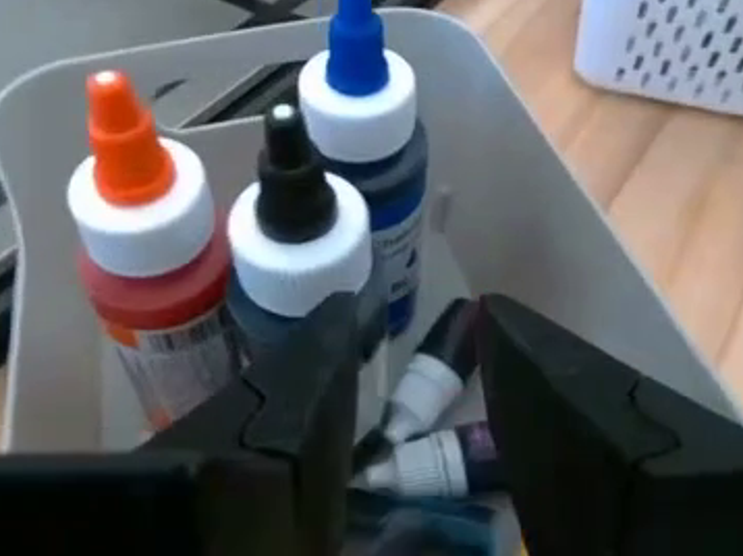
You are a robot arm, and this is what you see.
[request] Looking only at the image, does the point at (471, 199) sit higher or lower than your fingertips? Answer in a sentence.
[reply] In the image, the point at (471, 199) appears higher than the fingertips.
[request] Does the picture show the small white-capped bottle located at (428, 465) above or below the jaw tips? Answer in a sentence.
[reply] In the picture, the small white-capped bottle located at (428, 465) is below the jaw tips.
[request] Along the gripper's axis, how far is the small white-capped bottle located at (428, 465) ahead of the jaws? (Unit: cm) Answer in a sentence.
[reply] Measured along the approach axis, the fingertips are short of the small white-capped bottle located at (428, 465) by 4 cm.
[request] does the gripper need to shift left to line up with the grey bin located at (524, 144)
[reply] No
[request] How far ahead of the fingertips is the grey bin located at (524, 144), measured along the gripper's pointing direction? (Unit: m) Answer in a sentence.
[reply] The axial distance from the jaws to the grey bin located at (524, 144) is 0.08 m.
